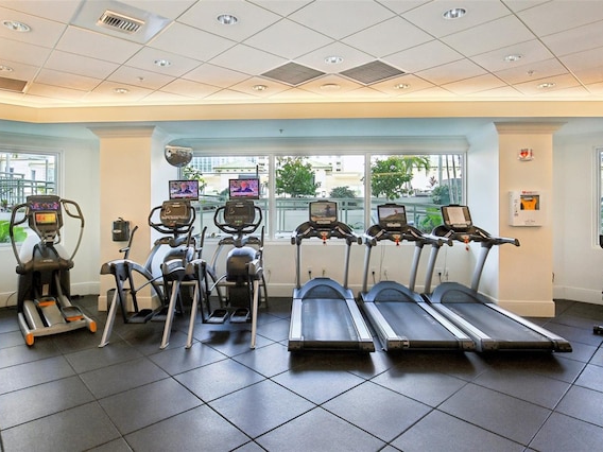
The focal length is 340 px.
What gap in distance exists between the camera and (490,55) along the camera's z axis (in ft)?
11.5

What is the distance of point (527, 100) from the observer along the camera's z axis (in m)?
4.71

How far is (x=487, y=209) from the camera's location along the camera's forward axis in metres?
5.38

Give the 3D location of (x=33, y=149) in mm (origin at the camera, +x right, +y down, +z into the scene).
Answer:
(-4497, -1292, 5636)

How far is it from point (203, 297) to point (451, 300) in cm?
359

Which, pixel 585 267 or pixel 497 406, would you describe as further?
pixel 585 267

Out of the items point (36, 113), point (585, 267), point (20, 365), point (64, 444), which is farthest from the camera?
point (585, 267)

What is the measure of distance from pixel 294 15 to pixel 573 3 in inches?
84.9

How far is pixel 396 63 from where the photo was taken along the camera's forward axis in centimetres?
369

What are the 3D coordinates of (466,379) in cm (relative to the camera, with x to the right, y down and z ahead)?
(148, 137, 307)

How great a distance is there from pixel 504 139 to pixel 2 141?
777 cm

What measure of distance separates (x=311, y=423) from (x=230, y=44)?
3337 millimetres

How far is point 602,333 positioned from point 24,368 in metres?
6.38

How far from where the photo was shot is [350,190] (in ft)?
20.8

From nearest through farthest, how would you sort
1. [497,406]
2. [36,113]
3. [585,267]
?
[497,406] < [36,113] < [585,267]

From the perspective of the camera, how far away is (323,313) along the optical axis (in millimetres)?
4427

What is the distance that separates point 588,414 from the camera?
101 inches

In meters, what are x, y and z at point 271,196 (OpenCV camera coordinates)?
(-0.56, -0.54, 6.30)

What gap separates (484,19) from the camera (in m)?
2.86

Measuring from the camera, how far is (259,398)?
2722 millimetres

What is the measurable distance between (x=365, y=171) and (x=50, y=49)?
15.6 feet

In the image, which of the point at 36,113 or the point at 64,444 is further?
the point at 36,113

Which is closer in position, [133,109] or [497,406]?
[497,406]
